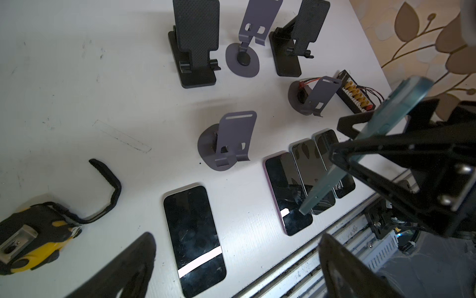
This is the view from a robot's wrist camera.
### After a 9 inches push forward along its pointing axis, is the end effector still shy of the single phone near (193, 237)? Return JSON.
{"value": false}

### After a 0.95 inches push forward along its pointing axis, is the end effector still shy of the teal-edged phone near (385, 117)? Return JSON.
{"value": true}

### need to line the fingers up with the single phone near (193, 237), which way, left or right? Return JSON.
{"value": "left"}

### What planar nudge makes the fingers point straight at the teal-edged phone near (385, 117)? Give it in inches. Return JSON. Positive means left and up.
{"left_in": -4.1, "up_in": 2.1}

